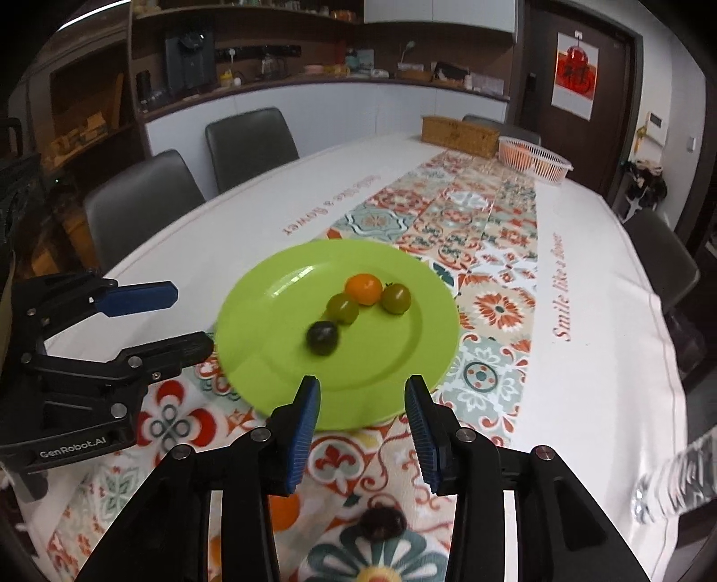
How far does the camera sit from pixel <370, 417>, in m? About 0.17 metres.
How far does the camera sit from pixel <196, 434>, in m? About 0.17 metres.
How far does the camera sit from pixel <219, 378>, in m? About 0.21 metres.
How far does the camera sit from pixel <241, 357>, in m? About 0.21 metres.
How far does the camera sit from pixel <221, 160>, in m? About 0.80 metres.
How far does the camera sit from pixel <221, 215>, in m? About 0.43 metres.
